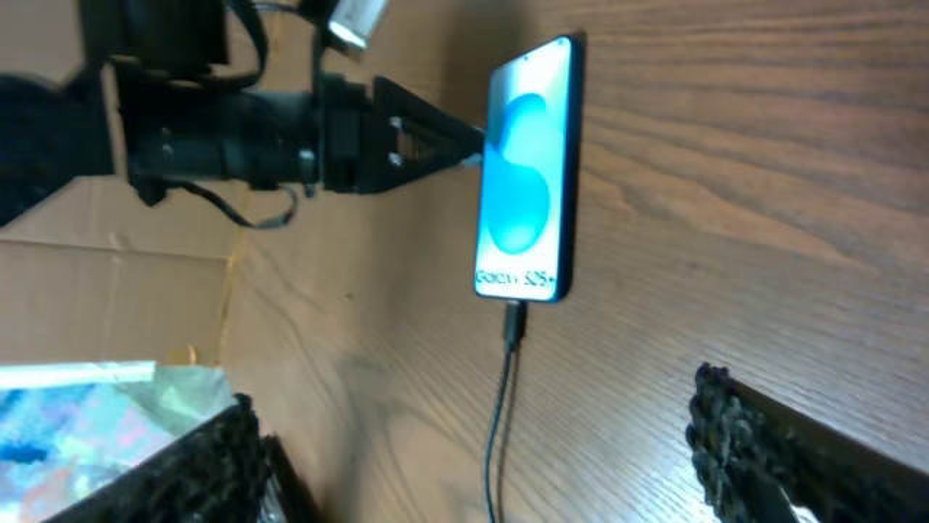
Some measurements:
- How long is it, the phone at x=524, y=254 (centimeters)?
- Around 15.5 centimeters long.
